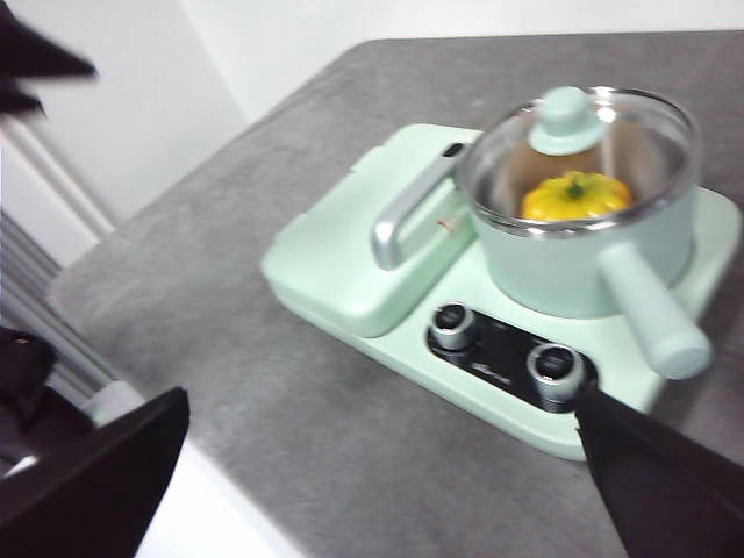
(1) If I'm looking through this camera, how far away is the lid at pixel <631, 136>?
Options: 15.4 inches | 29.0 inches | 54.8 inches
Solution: 15.4 inches
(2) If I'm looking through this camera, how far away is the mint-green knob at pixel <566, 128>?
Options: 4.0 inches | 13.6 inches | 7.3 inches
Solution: 13.6 inches
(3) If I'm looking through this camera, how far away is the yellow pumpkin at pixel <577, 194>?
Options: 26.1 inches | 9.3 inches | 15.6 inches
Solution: 15.6 inches
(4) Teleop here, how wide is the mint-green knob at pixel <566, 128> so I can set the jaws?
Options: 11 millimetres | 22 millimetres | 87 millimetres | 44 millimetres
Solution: 44 millimetres
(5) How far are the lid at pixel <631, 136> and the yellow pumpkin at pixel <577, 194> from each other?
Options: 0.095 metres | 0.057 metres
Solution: 0.057 metres
